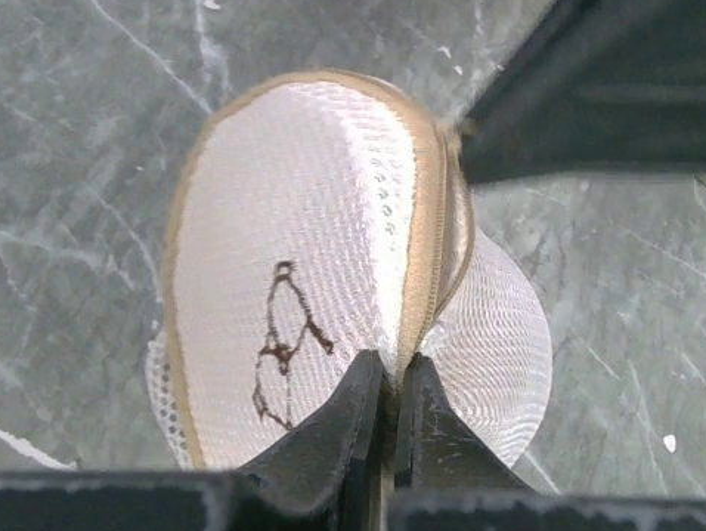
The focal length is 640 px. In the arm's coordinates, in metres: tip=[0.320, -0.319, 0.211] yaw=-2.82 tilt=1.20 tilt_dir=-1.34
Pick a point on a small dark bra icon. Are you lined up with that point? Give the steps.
Small dark bra icon: at (287, 336)
Where the gripper would land if lowered vertically: (319, 435)
Error right in the image ≈ -0.026 m
Error up in the image ≈ 0.011 m
Image right, in the arm's axes = (cos(yaw), sin(yaw)) = (cos(-2.82), sin(-2.82)) = (-0.949, -0.316)
Image up, in the arm's axes = (-sin(yaw), cos(yaw)) = (0.316, -0.949)
Move = error right × image right + error up × image up = -0.026 × (-0.949, -0.316) + 0.011 × (0.316, -0.949) = (0.028, -0.002) m
Goal = tip + move = (0.320, -0.319) + (0.028, -0.002) = (0.348, -0.321) m
Length of the move = √(0.028² + (-0.002)²) = 0.028 m
Lined up (within 0.02 m)? 0.028 ≥ 0.02, so no
